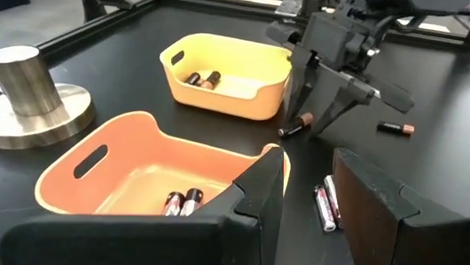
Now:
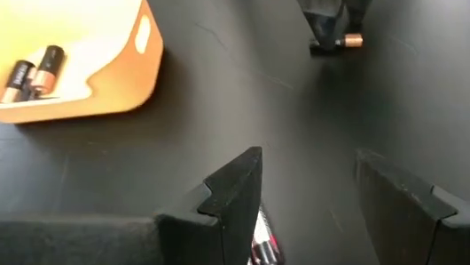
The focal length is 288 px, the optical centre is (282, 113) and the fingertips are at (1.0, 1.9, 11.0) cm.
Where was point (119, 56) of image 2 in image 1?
[279, 83]
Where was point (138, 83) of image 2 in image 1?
[274, 105]
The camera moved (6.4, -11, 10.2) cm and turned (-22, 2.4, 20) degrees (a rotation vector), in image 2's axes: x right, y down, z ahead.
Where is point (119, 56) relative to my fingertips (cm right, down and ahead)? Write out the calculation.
Match in image 1: (279, 83)
Lens distortion: small
Corrected for the turn = (279, 83) rotated by (22, -2.4, -20) degrees = (234, -32)
Disparity in x = 234 - 119 = 115 px
Pixels from centre = 234 - 282 = -48 px
Depth = (focal length × move right - pixels from centre × move ahead) / disparity = (288 × 6.4 - (-48) × 10.2) / 115 = (1843.2 - (-489.6)) / 115 = 2332.8 / 115 = 20.3 cm
Right of the camera ≈ -11.7 cm
Down from the camera ≈ -4.0 cm
From the fingertips = (right, down, depth) - fingertips = (-11.7, -4.0, 20.3) - (1.0, 1.9, 11.0) = (-12.7, -5.9, 9.3) cm
Between the fingers? no
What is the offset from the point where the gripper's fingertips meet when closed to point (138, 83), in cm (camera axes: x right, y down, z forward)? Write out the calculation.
Match in image 1: (274, 105)
Lens distortion: small
Corrected for the turn = (274, 105) rotated by (22, -2.4, -20) degrees = (238, -5)
Disparity in x = 238 - 138 = 100 px
Pixels from centre = 238 - 282 = -44 px
Depth = (focal length × move right - pixels from centre × move ahead) / disparity = (288 × 6.4 - (-44) × 10.2) / 100 = (1843.2 - (-448.8)) / 100 = 2292 / 100 = 22.9 cm
Right of the camera ≈ -11.6 cm
Down from the camera ≈ -2.4 cm
From the fingertips = (right, down, depth) - fingertips = (-11.6, -2.4, 22.9) - (1.0, 1.9, 11.0) = (-12.6, -4.3, 11.9) cm
Between the fingers? no
